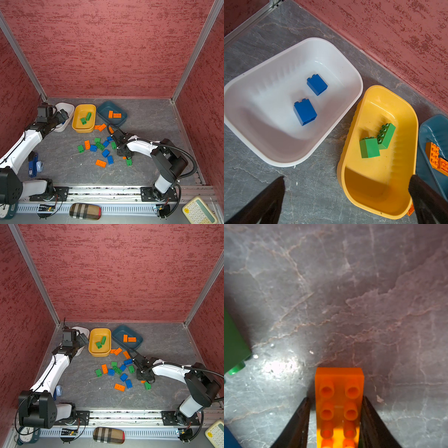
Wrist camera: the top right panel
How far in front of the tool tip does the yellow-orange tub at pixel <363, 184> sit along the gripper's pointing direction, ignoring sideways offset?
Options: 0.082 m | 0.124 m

0.124 m

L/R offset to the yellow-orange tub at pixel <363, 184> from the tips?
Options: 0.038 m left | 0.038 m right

0.038 m right

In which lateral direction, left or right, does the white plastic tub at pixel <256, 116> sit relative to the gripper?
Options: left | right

left

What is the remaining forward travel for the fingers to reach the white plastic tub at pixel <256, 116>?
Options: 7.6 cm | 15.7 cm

15.7 cm

